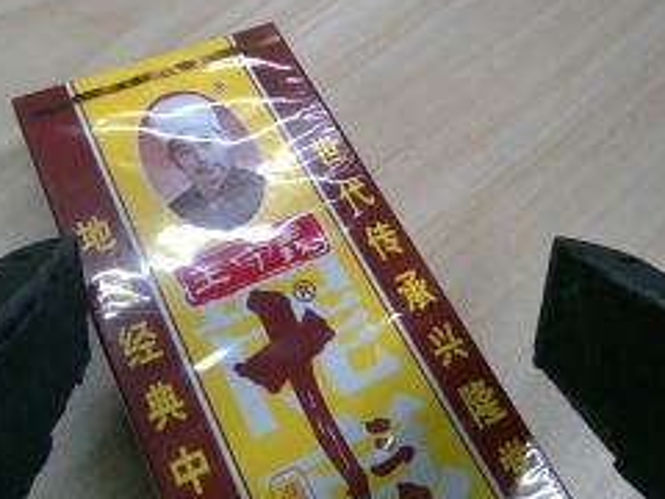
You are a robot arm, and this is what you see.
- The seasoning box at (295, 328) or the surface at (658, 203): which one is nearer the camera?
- The seasoning box at (295, 328)
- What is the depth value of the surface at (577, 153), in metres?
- Approximately 0.166 m
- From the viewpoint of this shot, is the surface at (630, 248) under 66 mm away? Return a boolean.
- False
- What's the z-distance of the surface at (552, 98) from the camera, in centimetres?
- Approximately 17.2 cm
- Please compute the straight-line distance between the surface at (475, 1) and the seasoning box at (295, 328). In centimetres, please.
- Approximately 12.8 cm
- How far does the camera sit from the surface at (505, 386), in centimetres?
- Approximately 13.5 cm
